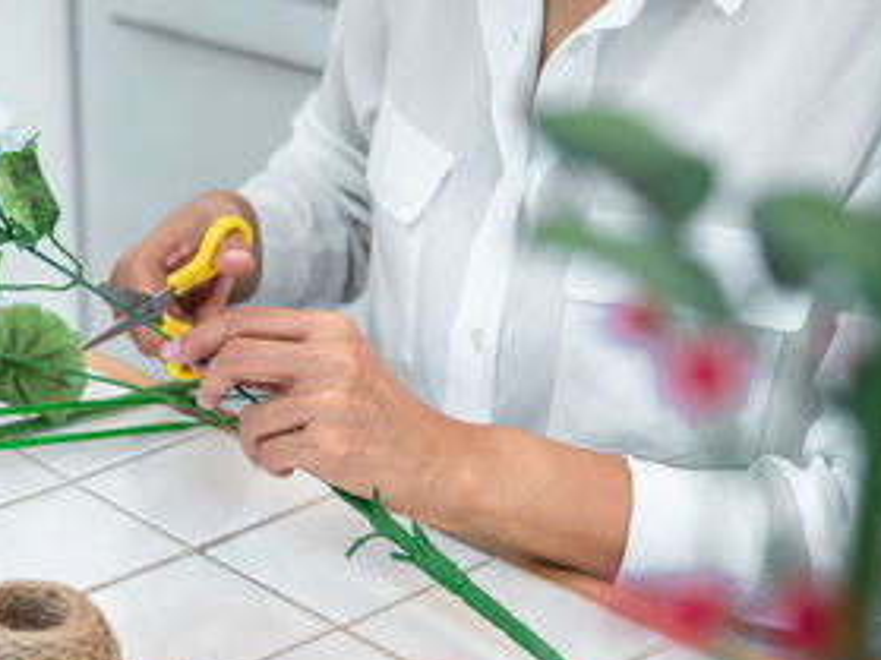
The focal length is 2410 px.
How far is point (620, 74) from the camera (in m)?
1.47
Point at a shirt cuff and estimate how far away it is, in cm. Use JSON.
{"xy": [696, 525], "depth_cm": 131.0}
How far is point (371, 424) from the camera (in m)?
1.31
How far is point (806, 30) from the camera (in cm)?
139.1
